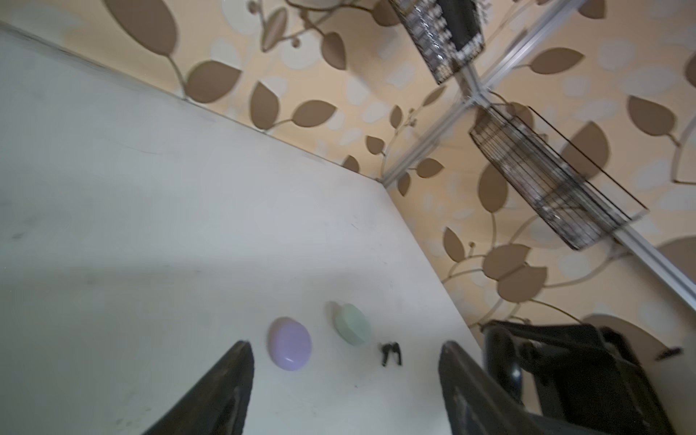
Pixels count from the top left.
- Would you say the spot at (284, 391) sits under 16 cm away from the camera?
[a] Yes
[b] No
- [b] No
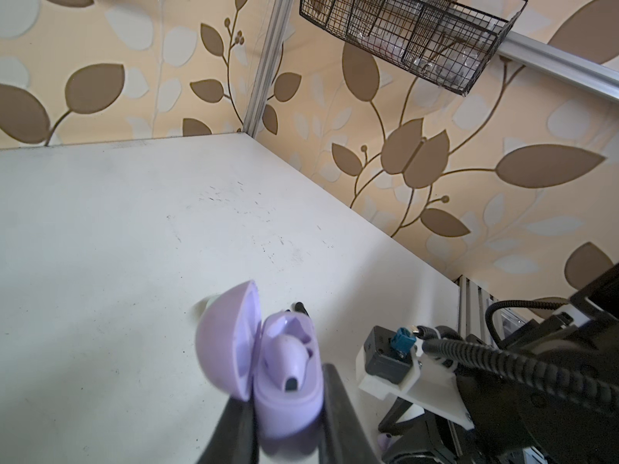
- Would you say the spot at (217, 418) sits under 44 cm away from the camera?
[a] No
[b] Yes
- [b] Yes
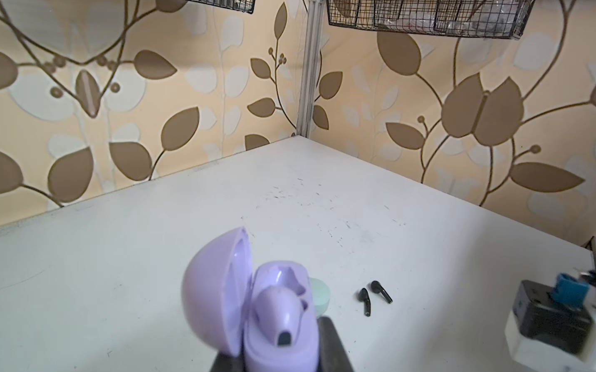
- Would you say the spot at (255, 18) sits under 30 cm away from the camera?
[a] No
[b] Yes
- [a] No
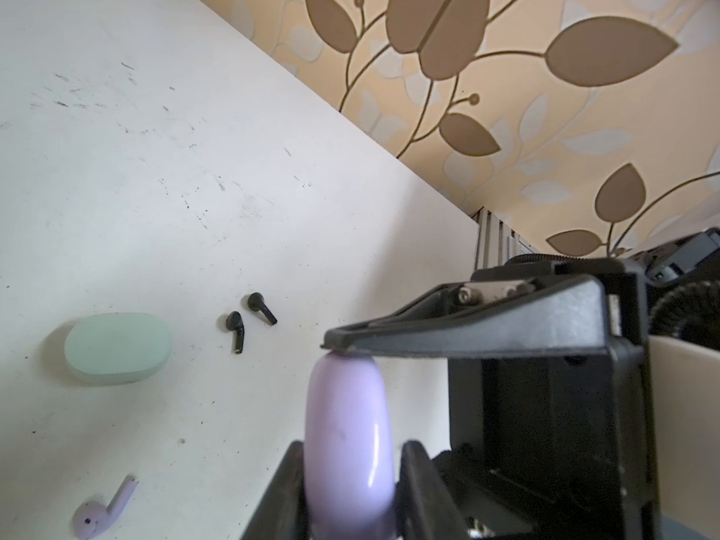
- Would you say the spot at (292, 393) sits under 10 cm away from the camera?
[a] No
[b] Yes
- [a] No
